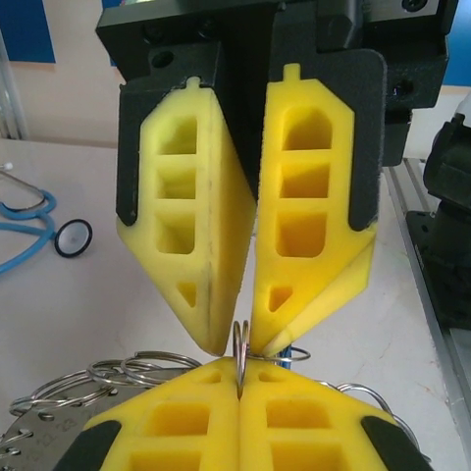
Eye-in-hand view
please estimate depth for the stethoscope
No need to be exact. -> It's 43 centimetres away.
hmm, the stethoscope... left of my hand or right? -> I'd say left.
